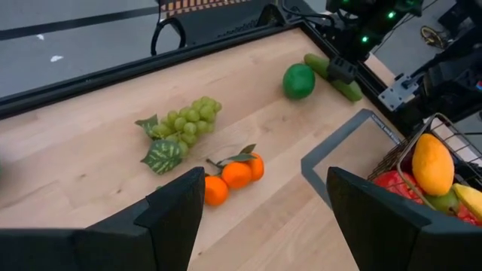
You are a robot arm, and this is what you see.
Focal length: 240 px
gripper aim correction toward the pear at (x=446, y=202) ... 322 millimetres right, then 180 millimetres down
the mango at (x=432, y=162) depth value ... 402 millimetres
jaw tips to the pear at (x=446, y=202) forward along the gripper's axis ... 240 millimetres
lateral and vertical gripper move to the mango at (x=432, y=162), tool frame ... 305 millimetres right, then 120 millimetres down
